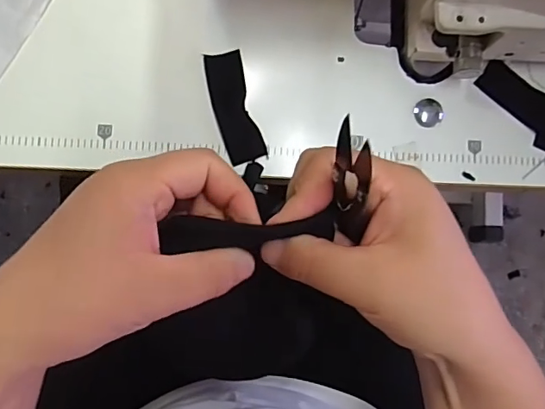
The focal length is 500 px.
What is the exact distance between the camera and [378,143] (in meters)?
0.410

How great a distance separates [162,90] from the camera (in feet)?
1.295

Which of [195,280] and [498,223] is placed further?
[498,223]

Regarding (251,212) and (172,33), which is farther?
(172,33)

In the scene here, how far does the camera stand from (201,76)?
1.299ft

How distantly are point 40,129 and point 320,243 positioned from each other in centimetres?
27.2

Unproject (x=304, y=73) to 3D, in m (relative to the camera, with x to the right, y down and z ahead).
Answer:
(0.026, -0.107, 0.407)

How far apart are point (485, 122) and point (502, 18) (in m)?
0.099

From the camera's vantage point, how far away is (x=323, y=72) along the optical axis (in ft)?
1.342

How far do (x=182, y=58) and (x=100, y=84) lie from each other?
6.8 cm

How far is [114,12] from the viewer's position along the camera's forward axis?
395 millimetres

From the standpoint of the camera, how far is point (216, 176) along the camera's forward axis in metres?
0.222

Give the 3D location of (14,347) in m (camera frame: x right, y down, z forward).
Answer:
(-0.099, 0.055, 0.189)

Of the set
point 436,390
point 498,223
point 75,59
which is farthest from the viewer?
point 498,223

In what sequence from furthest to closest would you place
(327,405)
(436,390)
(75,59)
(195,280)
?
(327,405) → (75,59) → (436,390) → (195,280)

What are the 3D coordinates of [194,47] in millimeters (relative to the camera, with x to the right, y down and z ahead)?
(-63, -126, 397)

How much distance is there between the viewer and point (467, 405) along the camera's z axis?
0.833 ft

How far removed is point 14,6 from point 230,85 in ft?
0.596

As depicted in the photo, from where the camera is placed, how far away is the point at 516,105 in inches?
16.72

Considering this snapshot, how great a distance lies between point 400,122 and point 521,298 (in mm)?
1035

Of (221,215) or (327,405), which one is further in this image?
(327,405)

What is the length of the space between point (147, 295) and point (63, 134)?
230mm

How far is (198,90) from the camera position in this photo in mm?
396
